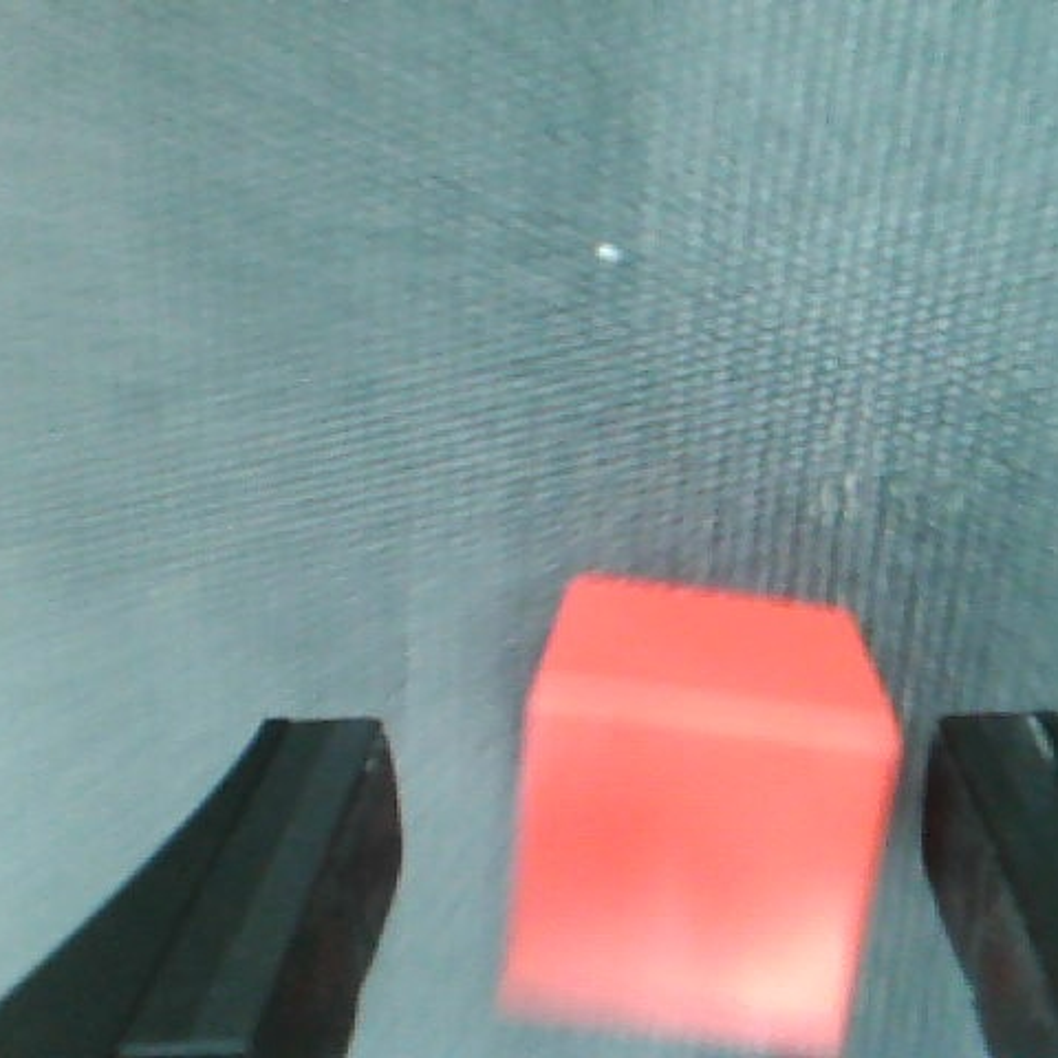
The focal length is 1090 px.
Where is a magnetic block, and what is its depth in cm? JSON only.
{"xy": [702, 838], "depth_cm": 10.1}
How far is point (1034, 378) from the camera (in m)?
0.126
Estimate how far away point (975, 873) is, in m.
0.104
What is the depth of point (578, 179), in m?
0.124
